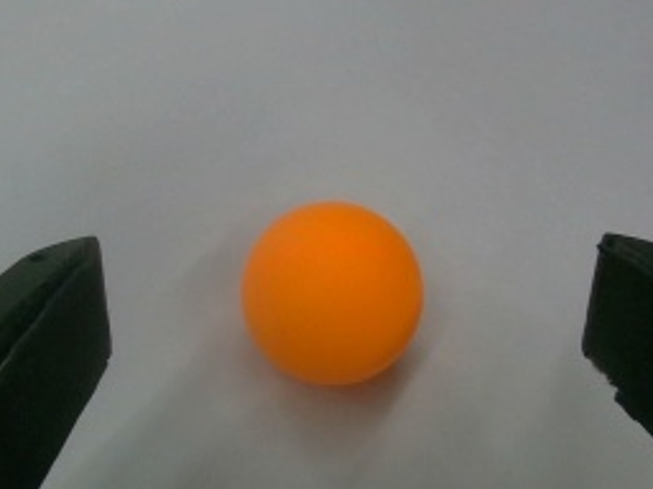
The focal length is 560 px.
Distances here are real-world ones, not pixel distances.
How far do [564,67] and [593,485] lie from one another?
6.19 inches

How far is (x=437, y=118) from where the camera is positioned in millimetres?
193

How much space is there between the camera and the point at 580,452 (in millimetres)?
133

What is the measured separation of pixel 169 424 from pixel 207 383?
0.041 feet

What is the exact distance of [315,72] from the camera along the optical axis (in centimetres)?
19.9

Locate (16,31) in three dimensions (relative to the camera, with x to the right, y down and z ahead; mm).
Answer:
(-113, -78, 191)

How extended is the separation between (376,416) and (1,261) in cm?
10.4

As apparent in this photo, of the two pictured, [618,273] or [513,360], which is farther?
[513,360]

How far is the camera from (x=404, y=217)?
0.545ft

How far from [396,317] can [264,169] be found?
0.251ft

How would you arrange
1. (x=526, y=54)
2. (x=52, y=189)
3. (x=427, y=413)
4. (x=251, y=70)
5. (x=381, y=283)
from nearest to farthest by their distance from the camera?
(x=381, y=283)
(x=427, y=413)
(x=52, y=189)
(x=251, y=70)
(x=526, y=54)

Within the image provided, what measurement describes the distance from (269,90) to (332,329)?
110 mm

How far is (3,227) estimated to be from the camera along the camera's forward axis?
0.145 metres

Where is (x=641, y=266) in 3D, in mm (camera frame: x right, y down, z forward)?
(42, 3, 77)

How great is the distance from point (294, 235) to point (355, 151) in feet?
0.242

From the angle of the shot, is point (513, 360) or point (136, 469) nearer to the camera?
point (136, 469)

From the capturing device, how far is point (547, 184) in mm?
182

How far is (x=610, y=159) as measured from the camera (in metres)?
0.194

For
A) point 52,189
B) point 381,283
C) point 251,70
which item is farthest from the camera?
point 251,70

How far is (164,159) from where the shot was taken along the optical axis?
0.546 ft

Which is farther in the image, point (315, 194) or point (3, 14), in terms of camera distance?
point (3, 14)

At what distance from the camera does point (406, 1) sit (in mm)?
233

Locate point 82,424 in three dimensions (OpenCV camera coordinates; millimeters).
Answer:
(-54, 40, 120)
